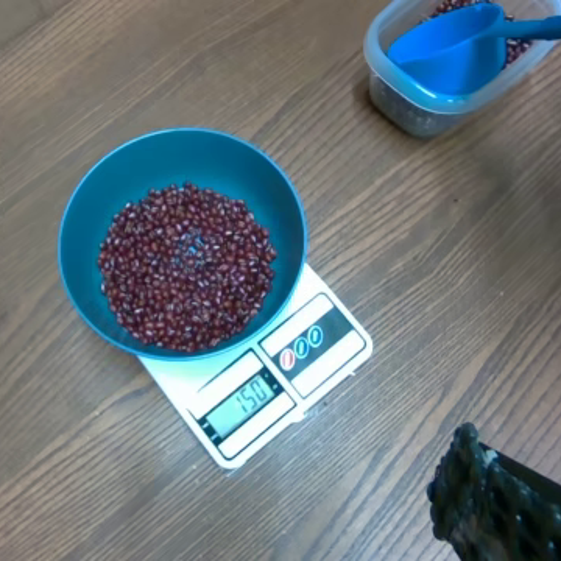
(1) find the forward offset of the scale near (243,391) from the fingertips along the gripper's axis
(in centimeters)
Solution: 24.1cm.
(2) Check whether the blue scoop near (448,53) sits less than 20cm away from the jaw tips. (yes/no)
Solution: No.
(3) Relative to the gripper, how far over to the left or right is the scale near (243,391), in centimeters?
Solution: 2.9cm to the right.
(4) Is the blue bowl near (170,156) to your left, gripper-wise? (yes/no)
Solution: Yes.
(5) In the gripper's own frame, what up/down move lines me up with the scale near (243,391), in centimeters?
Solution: 17.4cm down.
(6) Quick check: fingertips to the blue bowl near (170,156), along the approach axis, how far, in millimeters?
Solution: 318mm.
